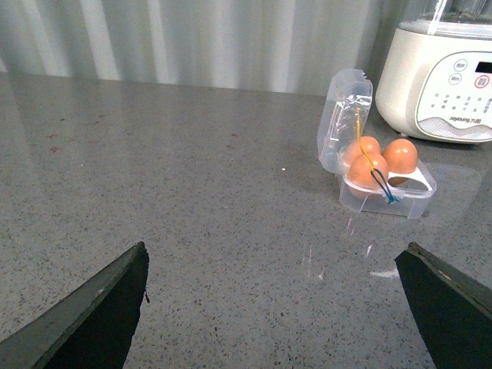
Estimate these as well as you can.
Operator: What's the approach distance from the fingertips to the box @ (387, 192)? In cm, please.
Robot: 19.7 cm.
Operator: Estimate the left/right move needed to align the gripper with the box @ (387, 192). In cm, please.
Robot: 14.0 cm right.
